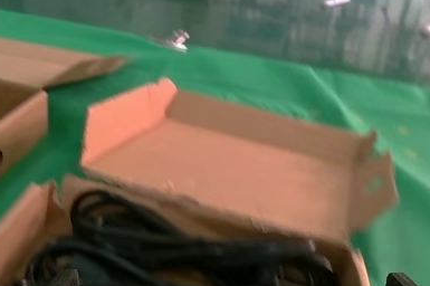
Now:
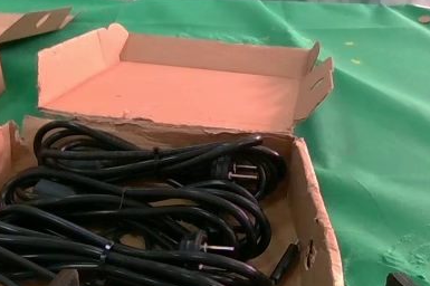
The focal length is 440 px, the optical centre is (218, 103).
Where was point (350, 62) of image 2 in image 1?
[404, 153]
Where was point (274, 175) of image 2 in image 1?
out of view
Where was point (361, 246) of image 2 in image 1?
out of view
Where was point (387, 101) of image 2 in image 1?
out of view
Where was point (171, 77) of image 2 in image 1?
[217, 146]
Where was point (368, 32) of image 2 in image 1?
[423, 121]
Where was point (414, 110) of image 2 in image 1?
out of view
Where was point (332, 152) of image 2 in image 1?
[384, 262]
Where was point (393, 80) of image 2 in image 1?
out of view
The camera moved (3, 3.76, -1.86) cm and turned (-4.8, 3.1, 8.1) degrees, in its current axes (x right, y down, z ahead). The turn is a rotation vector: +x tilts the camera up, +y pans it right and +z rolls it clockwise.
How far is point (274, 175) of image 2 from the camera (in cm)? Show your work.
Match in image 1: out of view, so can't triangulate
Depth by eye ≈ 33.2 cm
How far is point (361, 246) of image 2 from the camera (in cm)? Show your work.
Match in image 1: out of view, so can't triangulate
Depth by eye ≈ 30.5 cm
